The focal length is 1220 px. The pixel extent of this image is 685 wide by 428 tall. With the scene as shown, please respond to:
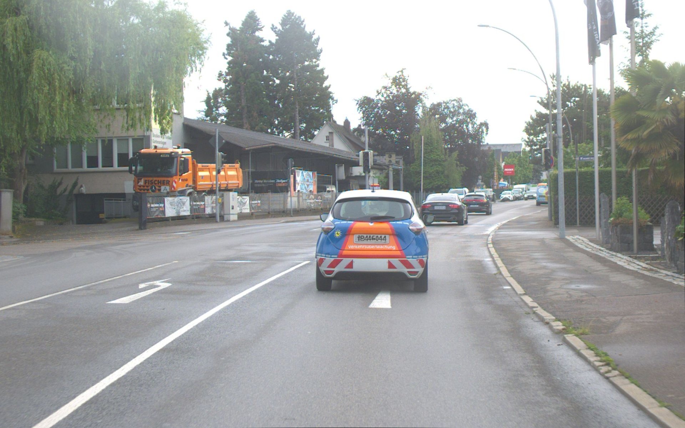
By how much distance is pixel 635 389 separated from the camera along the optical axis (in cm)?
904

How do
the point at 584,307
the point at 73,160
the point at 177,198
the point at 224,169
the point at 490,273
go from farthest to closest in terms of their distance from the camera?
1. the point at 73,160
2. the point at 224,169
3. the point at 177,198
4. the point at 490,273
5. the point at 584,307

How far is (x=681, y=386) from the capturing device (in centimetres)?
901

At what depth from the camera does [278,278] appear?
65.9 ft

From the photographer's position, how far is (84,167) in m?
64.3

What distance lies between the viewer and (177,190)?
167ft

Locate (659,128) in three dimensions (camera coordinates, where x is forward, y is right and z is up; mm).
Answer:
(23157, 6038, 1519)

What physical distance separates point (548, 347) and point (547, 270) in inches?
389

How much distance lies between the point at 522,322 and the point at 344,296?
3816 mm

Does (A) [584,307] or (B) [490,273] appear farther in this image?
(B) [490,273]

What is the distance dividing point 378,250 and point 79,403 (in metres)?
9.48

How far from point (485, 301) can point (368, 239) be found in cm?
207

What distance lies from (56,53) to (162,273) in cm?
2539

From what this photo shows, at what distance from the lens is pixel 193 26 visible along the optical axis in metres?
49.7

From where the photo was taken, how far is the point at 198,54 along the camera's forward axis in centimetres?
4883

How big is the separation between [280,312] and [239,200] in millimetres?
43338

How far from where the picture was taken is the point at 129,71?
48.5m

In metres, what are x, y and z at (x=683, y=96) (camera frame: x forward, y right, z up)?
(23.65, 6.64, 2.18)

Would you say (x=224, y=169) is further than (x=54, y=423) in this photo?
Yes

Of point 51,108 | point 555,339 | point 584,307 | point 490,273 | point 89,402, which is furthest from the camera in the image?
point 51,108

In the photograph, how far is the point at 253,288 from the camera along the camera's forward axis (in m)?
18.0

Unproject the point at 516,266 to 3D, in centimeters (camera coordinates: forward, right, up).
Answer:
(2287, 330, -107)

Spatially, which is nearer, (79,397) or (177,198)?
(79,397)
